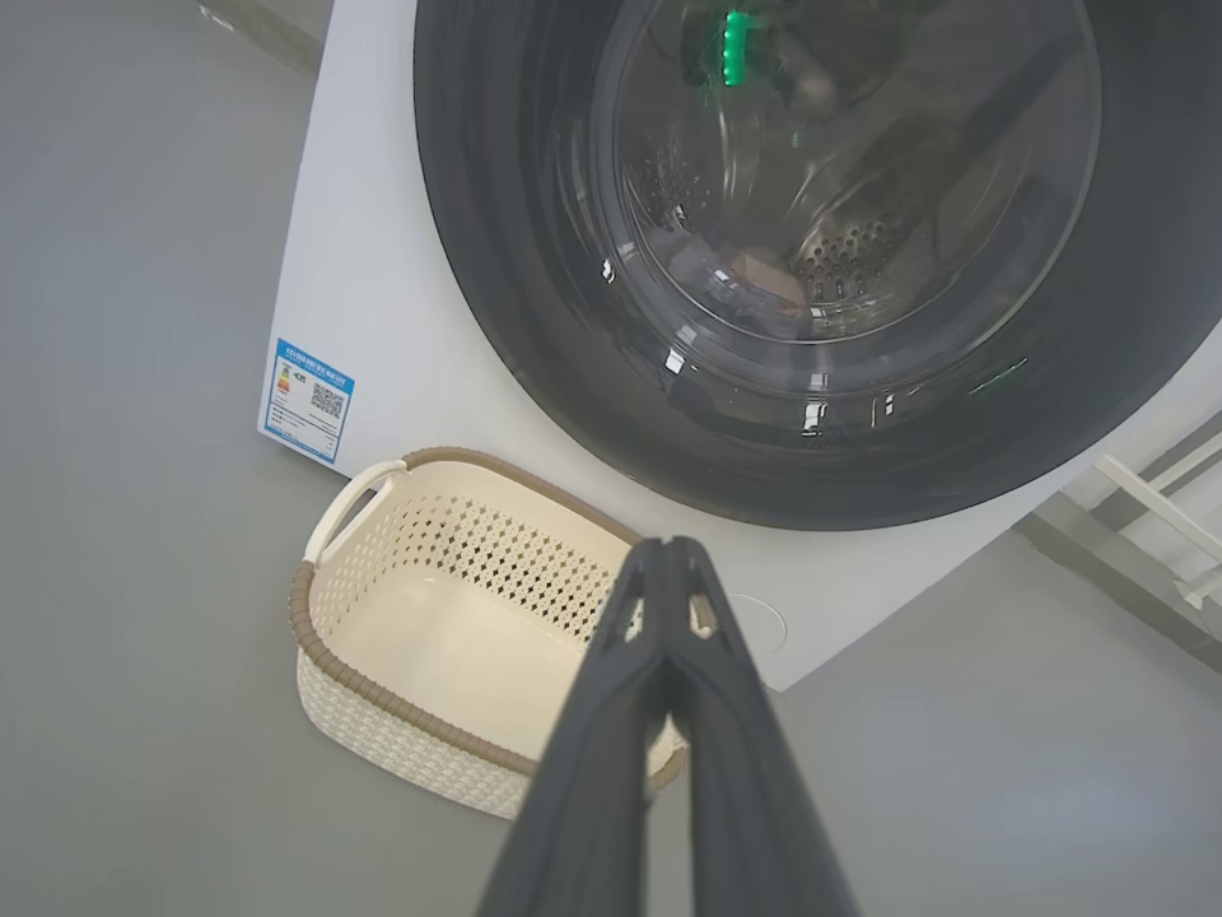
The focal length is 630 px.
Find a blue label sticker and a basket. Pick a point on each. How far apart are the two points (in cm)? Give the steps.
Blue label sticker: at (308, 392), depth ≈ 51.8 cm
Basket: at (449, 596), depth ≈ 56.1 cm
Difference in the image plane ≈ 20.8 cm
Depth difference = 56.1 - 51.8 = 4.3 cm
Total distance = √(difference in the image plane² + depth difference²) = √(20.8² + 4.3²) = 21.2 cm
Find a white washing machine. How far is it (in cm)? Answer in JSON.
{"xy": [783, 263], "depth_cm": 43.8}
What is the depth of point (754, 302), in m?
0.449
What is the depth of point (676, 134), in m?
0.401
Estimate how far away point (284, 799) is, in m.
0.390
